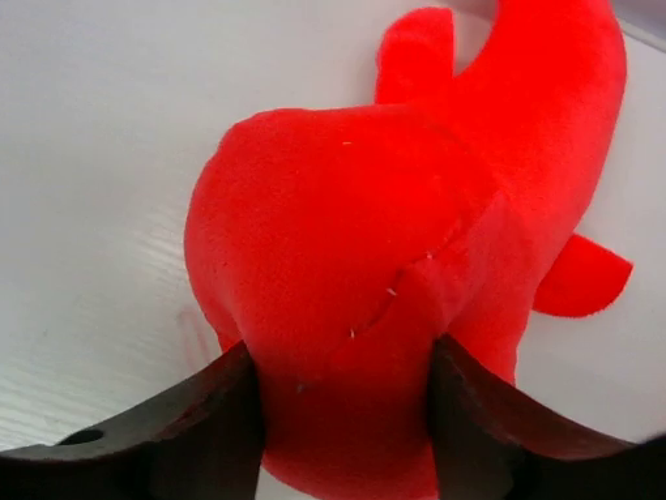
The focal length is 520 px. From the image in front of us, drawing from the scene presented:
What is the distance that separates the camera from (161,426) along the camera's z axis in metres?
0.080

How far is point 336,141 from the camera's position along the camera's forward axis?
12.9cm

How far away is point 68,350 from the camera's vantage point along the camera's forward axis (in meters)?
0.201

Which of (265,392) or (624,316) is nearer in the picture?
(265,392)

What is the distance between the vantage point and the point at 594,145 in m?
0.161

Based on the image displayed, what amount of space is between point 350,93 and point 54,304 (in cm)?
14.2

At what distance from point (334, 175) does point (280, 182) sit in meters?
0.013

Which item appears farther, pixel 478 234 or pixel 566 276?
pixel 566 276

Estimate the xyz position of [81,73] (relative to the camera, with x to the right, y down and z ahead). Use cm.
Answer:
(-9.7, -6.8, 20.8)

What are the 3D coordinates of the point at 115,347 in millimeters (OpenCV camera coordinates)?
(-83, 38, 202)

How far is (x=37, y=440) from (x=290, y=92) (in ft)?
0.546

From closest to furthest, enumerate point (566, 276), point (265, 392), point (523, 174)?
1. point (265, 392)
2. point (523, 174)
3. point (566, 276)

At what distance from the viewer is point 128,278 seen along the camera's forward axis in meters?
0.204

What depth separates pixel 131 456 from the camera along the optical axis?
2.44 inches

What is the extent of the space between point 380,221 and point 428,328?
0.090ft

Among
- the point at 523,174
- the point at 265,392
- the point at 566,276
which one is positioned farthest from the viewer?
the point at 566,276

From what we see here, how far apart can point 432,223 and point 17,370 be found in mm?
172

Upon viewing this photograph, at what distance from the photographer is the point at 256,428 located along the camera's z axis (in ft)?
0.399

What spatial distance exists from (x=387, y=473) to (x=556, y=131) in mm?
110

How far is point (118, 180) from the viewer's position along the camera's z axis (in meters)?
0.206

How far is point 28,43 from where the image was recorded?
208 mm

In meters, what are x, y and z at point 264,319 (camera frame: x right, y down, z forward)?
(-0.015, 0.016, 0.118)
